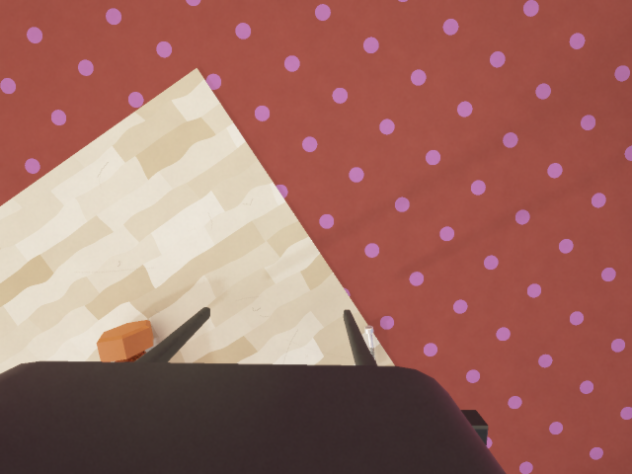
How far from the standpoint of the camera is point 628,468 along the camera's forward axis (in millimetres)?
183

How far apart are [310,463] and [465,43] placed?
0.211m

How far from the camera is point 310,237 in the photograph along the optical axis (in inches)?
6.65

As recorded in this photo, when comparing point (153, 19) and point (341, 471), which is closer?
point (341, 471)

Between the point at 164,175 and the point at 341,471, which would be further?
the point at 164,175

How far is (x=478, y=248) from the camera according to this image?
170 mm

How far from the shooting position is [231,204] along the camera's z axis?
166 millimetres

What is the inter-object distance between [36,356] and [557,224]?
342mm

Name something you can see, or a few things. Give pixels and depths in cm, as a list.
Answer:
- bolt (370, 342): 16.9 cm

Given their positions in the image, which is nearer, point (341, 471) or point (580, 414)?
point (341, 471)

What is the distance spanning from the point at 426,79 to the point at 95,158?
0.673 ft

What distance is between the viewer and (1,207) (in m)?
0.165

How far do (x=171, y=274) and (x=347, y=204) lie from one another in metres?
0.118

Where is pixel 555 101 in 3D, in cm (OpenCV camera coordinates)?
(14.5, -8.2, 16.3)

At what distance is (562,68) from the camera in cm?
16.1

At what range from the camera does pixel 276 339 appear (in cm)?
17.3

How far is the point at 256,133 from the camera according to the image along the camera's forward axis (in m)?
0.164

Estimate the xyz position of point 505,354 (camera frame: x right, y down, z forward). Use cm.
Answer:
(12.3, 7.6, 17.6)
